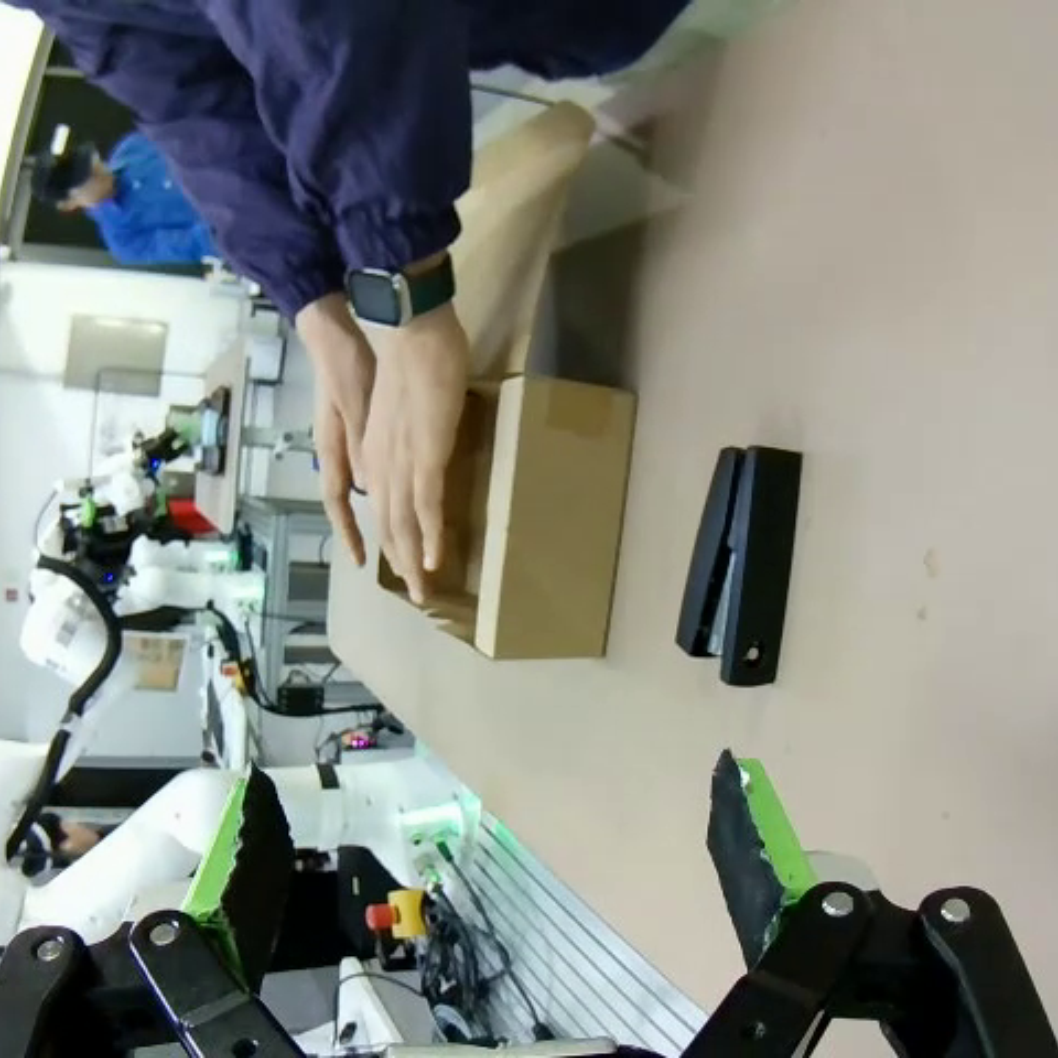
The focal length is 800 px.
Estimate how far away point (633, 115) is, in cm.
52.4
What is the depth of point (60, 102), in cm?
482.2
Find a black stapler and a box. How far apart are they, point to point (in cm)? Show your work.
Black stapler: pixel (739, 567), depth: about 38.4 cm
Box: pixel (538, 472), depth: about 49.5 cm
Difference across the image: about 10.8 cm
Depth difference = 49.5 - 38.4 = 11.1 cm
Distance = sqrt(difference across the image^2 + depth difference^2) = sqrt(10.8^2 + 11.1^2) = 15.5 cm
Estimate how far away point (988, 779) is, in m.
0.277
